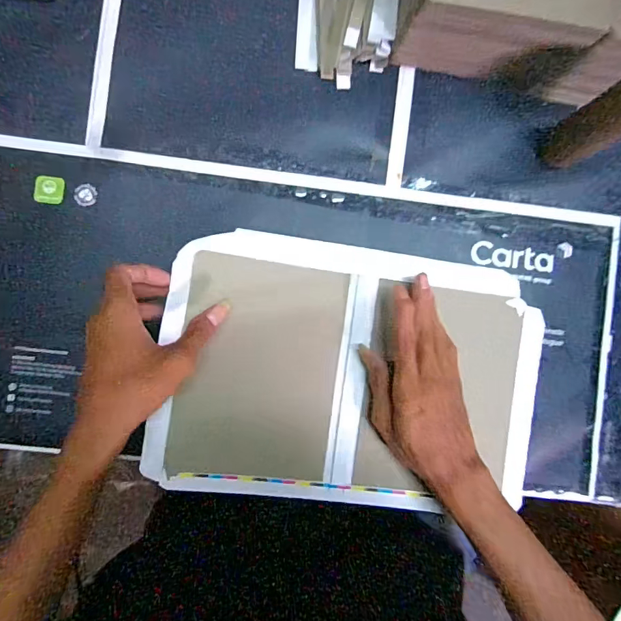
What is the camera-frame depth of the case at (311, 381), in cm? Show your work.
Opposite edges: (159, 340), (536, 391)
Real span across the view ≈ 35.7 cm
Apparent span = sqrt((536 - 159)^2 + (391 - 340)^2) = 380 px
Focal length ≈ 420 px
Depth = focal length * real span / apparent span = 420 * 35.7 / 380 = 39.5 cm
